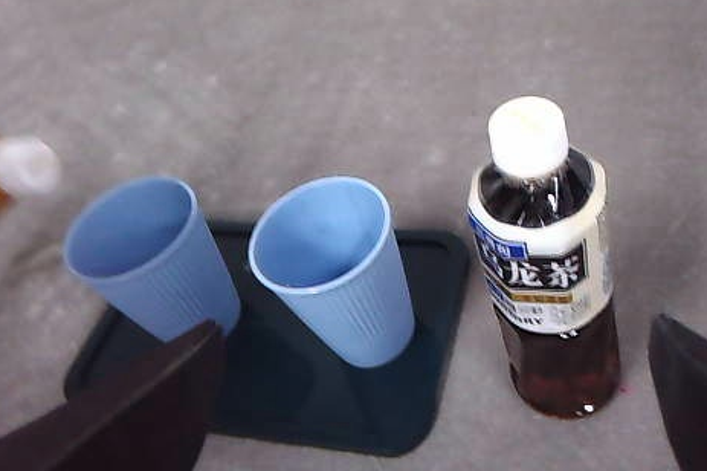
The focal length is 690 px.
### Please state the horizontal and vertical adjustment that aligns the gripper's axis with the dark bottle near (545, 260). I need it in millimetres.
Right by 45 millimetres, down by 64 millimetres.

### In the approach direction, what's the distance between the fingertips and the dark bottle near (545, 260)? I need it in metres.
0.15 metres.

